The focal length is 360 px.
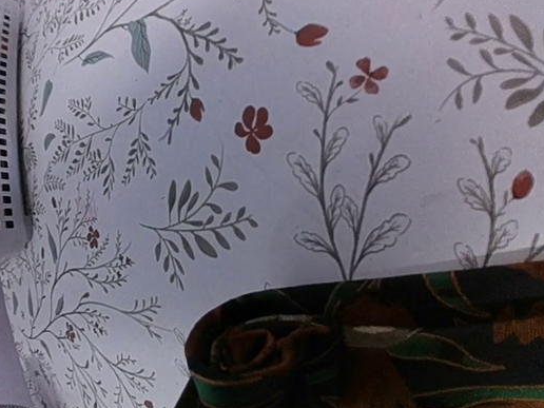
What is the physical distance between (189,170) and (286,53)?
62 millimetres

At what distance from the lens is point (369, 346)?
95mm

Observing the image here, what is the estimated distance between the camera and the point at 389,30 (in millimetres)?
99

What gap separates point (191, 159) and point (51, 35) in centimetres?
21.4

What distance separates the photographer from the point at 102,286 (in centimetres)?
19.1

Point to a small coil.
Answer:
[260, 360]

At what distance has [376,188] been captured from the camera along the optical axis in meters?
0.10

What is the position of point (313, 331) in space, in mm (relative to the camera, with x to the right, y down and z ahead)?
(12, 35, 94)

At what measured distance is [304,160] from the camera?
118mm

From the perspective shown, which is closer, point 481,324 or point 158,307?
point 481,324

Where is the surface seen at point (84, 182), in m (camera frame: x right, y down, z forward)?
(-0.114, -0.013, 0.198)

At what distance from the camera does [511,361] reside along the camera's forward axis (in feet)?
0.24

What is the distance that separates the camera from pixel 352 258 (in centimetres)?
11.0

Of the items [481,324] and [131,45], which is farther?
[131,45]

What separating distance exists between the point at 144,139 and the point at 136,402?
0.15 m

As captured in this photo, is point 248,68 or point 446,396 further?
point 248,68

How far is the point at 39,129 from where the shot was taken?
243mm

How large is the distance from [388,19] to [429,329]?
9.2cm
